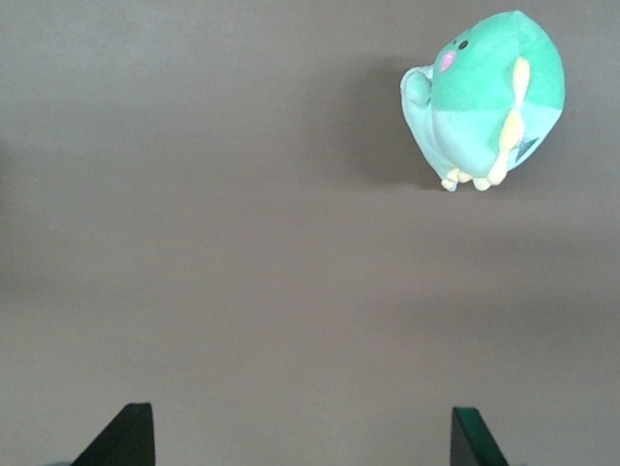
how much sideways and how much vertical for the gripper to target the green plush toy
In millimeters, please. Tell me briefly.
119 mm right and 129 mm up, roughly.
How far forward until the jaws are level with the green plush toy? In millimeters, please. Tell me briefly.
Around 231 mm to go.
